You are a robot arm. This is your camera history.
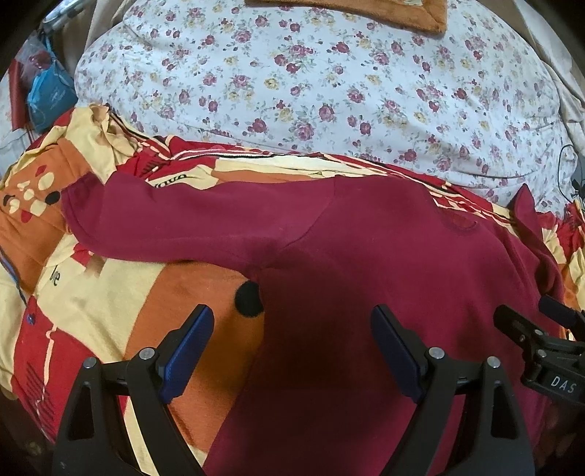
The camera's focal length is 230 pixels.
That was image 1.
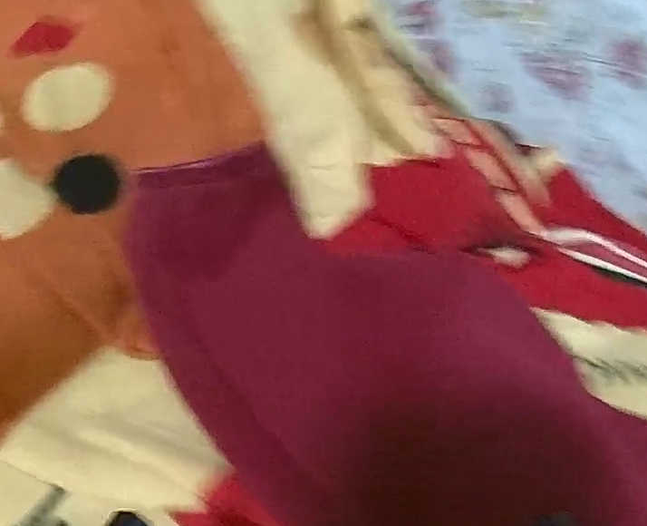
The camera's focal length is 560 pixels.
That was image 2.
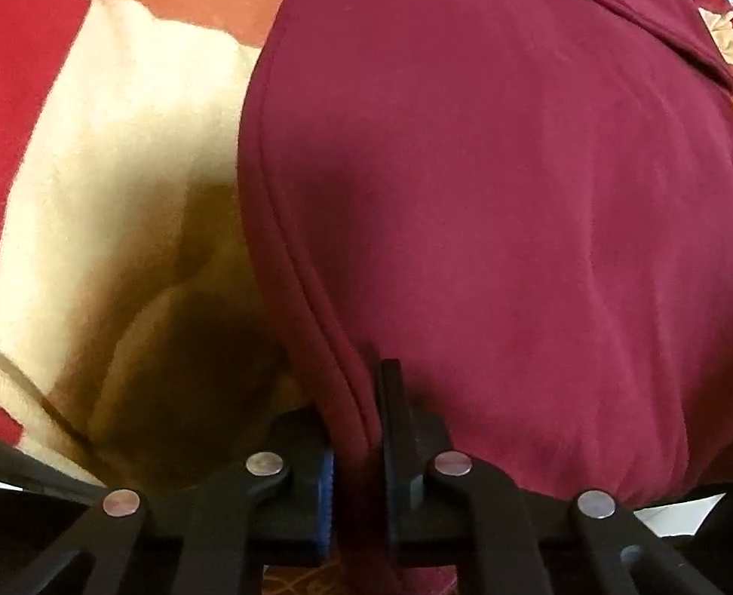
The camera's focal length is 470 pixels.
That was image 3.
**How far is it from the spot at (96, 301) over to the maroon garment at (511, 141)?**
around 14.8cm

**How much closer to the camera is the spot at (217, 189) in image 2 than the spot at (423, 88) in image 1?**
6.3cm

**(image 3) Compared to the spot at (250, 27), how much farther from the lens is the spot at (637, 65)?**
around 7.9cm

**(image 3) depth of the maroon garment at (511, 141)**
around 15.6cm

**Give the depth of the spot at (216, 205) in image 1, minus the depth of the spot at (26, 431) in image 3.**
10.8cm

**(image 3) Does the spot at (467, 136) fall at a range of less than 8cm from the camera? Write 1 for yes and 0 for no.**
0

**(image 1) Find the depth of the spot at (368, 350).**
around 12.0cm

